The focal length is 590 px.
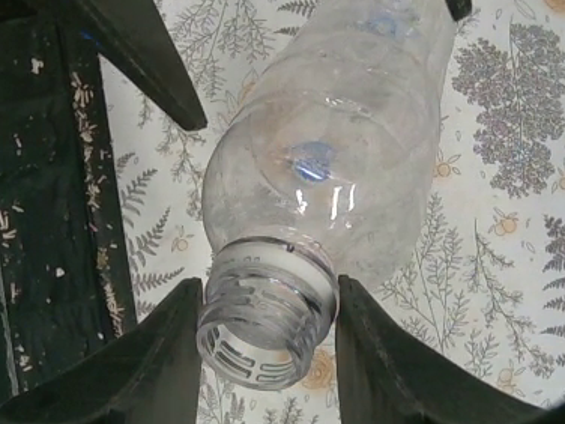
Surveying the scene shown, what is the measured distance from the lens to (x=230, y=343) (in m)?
0.126

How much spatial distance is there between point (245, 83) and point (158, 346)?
34.8 centimetres

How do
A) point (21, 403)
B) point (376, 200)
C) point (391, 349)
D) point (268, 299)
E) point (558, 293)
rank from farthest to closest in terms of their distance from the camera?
point (558, 293) → point (376, 200) → point (268, 299) → point (391, 349) → point (21, 403)

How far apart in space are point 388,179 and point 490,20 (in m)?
0.345

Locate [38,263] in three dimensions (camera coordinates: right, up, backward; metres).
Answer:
(-0.170, -0.036, -0.407)

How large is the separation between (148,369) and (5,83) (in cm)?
39.6

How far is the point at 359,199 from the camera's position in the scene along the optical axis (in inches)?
5.65

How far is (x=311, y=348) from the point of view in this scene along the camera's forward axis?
127mm

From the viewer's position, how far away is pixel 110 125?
0.417 m

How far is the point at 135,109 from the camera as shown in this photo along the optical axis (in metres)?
0.419

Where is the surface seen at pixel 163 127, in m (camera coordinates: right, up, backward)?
(-0.085, 0.060, -0.419)

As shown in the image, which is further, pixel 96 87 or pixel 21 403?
pixel 96 87

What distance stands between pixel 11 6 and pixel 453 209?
0.351 metres

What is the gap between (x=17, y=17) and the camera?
1.401 feet

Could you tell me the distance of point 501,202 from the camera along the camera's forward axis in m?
0.424

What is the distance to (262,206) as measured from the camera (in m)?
0.144

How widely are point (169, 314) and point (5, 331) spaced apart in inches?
13.18

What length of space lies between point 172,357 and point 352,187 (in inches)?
2.55

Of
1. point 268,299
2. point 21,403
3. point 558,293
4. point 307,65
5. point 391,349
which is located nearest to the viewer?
point 21,403

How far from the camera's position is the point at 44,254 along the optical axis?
409 mm

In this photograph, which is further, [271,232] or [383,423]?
[271,232]

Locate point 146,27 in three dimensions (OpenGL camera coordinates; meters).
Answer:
(-0.044, 0.060, -0.191)
